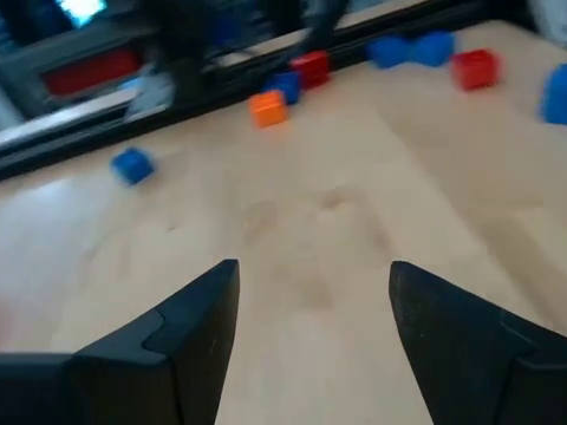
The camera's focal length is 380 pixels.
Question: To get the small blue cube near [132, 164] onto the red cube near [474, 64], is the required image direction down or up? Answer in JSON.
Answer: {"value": "up"}

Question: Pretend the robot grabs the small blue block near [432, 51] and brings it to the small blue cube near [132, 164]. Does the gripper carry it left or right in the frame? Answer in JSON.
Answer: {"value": "left"}

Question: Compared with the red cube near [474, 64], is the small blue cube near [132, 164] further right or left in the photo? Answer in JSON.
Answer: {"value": "left"}

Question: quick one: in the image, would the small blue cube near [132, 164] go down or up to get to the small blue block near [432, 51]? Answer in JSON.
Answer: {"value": "up"}

